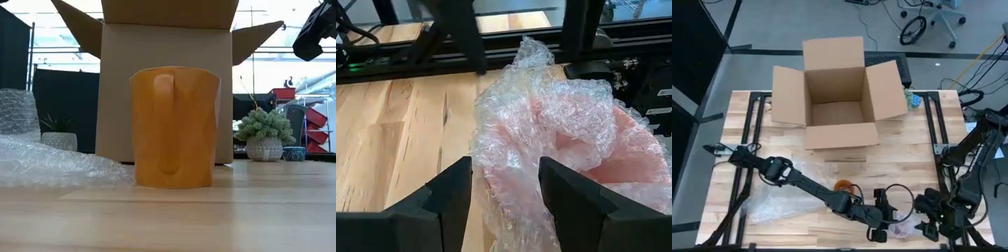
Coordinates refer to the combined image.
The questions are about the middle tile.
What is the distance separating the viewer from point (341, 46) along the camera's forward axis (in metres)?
0.312

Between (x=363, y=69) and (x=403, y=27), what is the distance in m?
0.166

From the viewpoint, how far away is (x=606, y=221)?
0.059 m

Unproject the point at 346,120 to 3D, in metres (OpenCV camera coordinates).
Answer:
(-0.197, -0.007, 0.267)

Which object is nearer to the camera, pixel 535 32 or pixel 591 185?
pixel 591 185

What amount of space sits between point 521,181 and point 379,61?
0.308m

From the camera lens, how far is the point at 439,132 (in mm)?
252

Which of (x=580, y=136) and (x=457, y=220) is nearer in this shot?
(x=457, y=220)

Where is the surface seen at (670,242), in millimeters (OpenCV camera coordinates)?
(30, 21, 43)

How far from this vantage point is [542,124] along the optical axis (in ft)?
0.464

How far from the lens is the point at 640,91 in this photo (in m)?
0.381

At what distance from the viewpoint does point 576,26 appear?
299 millimetres

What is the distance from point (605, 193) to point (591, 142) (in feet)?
0.232

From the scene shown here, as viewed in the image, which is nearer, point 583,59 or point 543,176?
point 543,176

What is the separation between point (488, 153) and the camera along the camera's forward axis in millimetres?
128

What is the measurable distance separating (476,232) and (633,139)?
135mm

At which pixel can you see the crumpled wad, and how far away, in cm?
[568,146], 14.1 cm

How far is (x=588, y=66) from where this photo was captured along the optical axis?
328 mm
